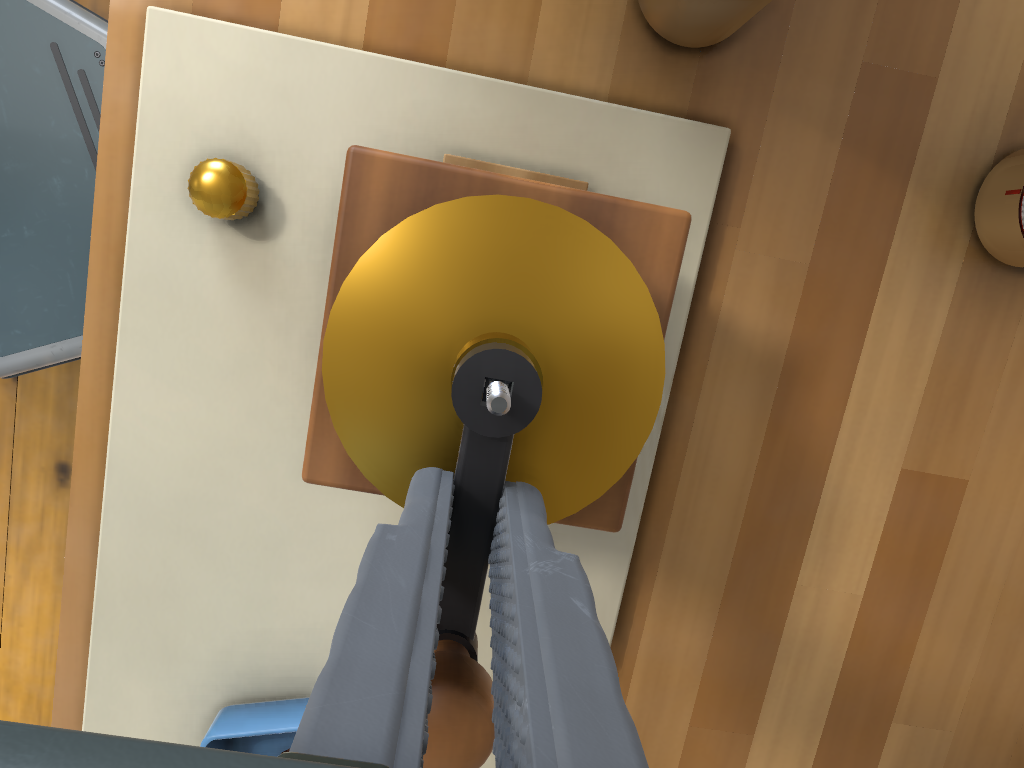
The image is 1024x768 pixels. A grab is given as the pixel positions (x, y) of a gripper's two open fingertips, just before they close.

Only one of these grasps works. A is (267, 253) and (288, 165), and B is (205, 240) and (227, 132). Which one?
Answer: B

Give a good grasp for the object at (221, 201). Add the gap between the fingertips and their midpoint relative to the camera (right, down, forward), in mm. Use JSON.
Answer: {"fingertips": [[220, 241], [236, 138]], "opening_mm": 49, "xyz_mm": [-134, -91, 335]}

